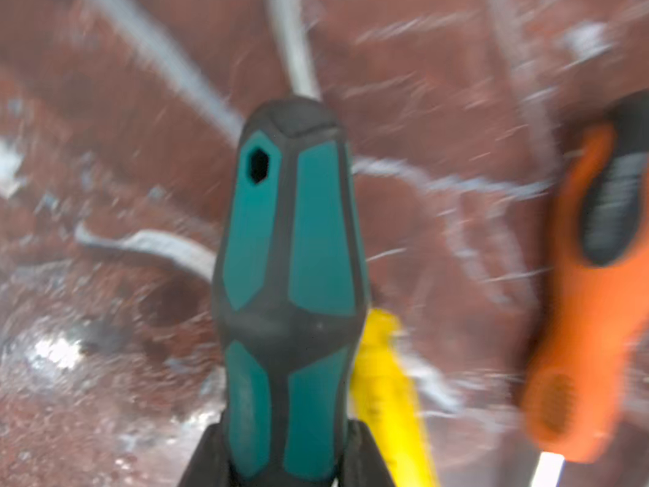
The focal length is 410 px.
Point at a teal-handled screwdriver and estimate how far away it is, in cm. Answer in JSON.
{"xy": [278, 382], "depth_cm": 7.0}
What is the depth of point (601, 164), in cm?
11.5
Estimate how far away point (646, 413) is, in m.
0.14
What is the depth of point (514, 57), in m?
0.13
